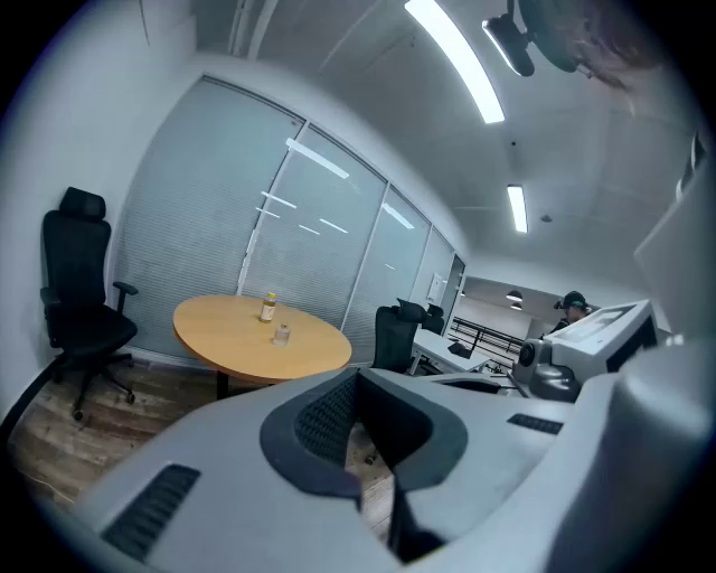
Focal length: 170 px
How far away from the viewer does the point at 370,249 sit?
Roughly 1.90 m.
nearer the camera? the point at 404,322 or the point at 224,326
The point at 224,326 is nearer the lens.
The point at 378,187 — depth?
That's 1.79 m.
What depth would a depth sensor at the camera report for the point at 435,351?
The camera is 1.37 m from the point at 435,351.
At what distance from the camera does the point at 402,344 appear?
I'd say 1.32 m.
Could you estimate how far the point at 458,275 is from the camera?
Close to 3.77 m.
